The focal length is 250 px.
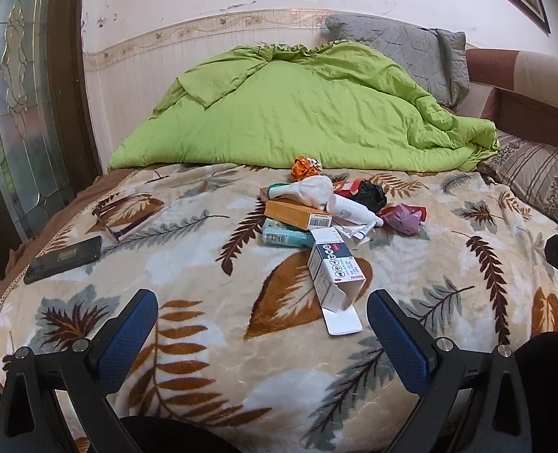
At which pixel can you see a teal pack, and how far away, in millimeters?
[285, 238], 325 millimeters

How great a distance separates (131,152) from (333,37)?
34.22 inches

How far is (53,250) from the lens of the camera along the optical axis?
31.2cm

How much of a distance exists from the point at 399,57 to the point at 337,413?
108.6 centimetres

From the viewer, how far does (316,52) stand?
78.8 cm

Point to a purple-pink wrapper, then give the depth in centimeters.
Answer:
(403, 217), 34.2 centimeters

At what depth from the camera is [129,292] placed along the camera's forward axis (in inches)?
9.70

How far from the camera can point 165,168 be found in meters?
0.62

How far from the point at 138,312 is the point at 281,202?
1.044 feet

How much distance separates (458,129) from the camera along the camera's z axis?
582 millimetres

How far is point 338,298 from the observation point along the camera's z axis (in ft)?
0.74

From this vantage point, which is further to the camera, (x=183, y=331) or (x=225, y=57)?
(x=225, y=57)

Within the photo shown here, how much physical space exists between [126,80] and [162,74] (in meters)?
0.20

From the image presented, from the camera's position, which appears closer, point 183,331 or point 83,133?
point 183,331

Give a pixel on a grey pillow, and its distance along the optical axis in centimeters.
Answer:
[401,53], 71.7 centimeters

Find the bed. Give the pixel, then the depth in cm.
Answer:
[201,378], 17.6 cm

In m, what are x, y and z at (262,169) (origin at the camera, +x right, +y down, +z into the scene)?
(-0.040, -0.147, 0.622)

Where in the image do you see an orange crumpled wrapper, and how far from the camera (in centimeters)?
(303, 166), 53.3 centimeters

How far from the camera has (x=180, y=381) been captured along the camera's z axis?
17.1 cm

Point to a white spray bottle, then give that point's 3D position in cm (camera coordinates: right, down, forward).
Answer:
(351, 210), at (10.4, -2.2, 34.3)

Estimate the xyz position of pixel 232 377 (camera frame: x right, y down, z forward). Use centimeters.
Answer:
(-3.7, 12.9, 18.0)

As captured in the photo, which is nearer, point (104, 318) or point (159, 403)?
point (159, 403)

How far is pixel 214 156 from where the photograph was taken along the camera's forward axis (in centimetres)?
61.9
